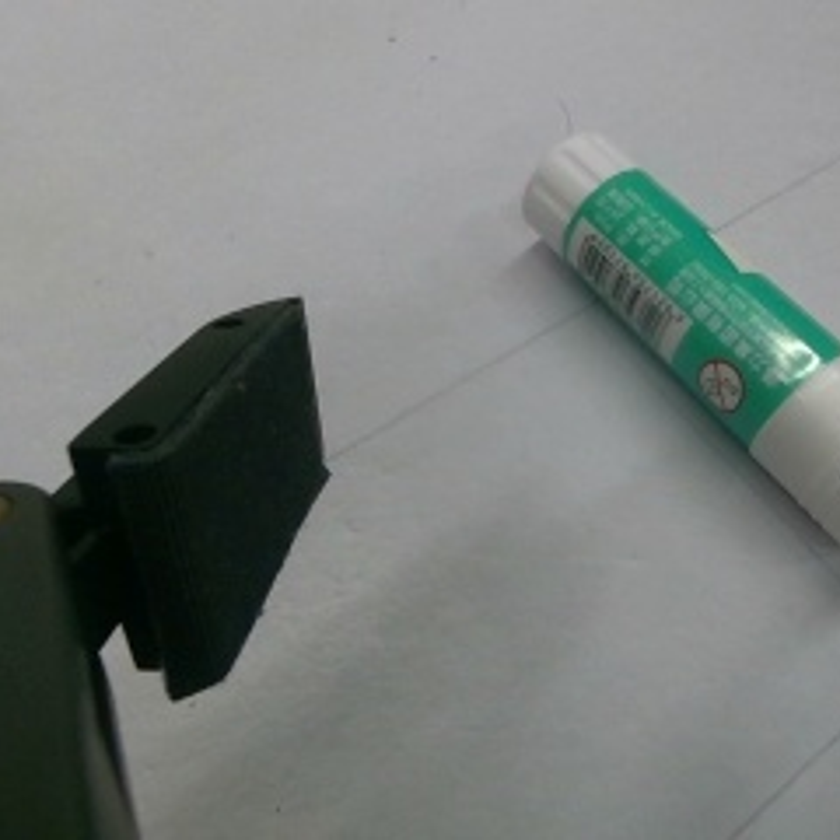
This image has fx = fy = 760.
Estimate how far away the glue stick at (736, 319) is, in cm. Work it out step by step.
Real size ≈ 2.3 cm
Endpoints: (679, 377), (771, 285)
Size in the image = √((771 − 679)² + (377 − 285)²) = 130 px
Depth = focal length × real size ÷ size in the image = 760 × 2.3 ÷ 130 = 13.4 cm
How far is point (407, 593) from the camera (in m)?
0.132
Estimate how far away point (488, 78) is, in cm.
20.0
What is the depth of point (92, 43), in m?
0.204
